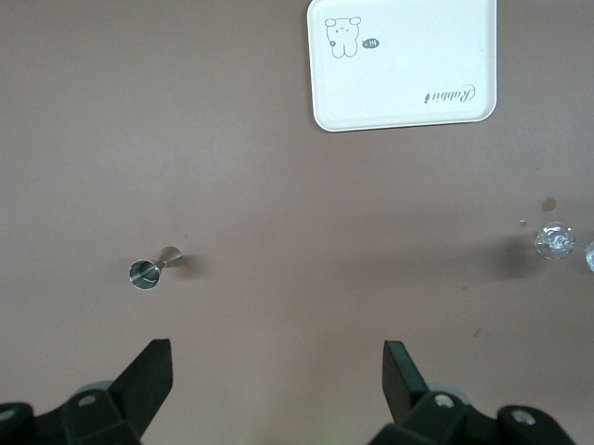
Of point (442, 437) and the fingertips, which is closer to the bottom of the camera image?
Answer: point (442, 437)
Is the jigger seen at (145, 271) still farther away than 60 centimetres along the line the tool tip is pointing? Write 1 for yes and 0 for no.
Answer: 0
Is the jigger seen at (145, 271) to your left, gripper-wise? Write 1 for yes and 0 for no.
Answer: 1
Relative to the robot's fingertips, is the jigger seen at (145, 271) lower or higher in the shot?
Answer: higher
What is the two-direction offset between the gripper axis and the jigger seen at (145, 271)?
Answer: left 22.8 centimetres, down 4.0 centimetres
